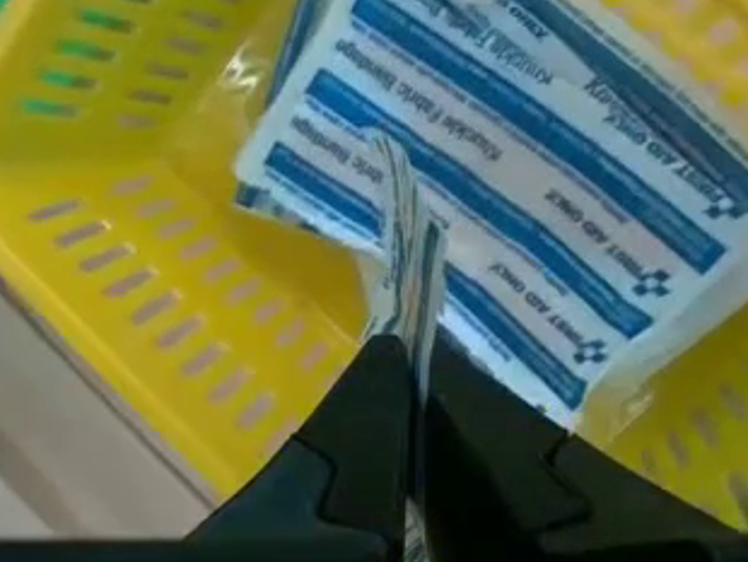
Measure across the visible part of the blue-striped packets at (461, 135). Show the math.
Real size ≈ 9.9 cm
Edges: (299, 5), (706, 331)
Size in pixels = sqrt((706 - 299)^2 + (331 - 5)^2) = 521 px
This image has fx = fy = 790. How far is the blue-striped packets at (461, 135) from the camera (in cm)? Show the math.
Distance = focal length * real size / size in pixels = 790 * 9.9 / 521 = 15.0 cm
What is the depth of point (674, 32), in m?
0.126
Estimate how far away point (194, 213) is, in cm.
18.2
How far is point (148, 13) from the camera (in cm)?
15.3
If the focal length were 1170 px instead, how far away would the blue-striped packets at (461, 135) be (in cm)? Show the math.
Distance = focal length * real size / size in pixels = 1170 * 9.9 / 521 = 22.2 cm
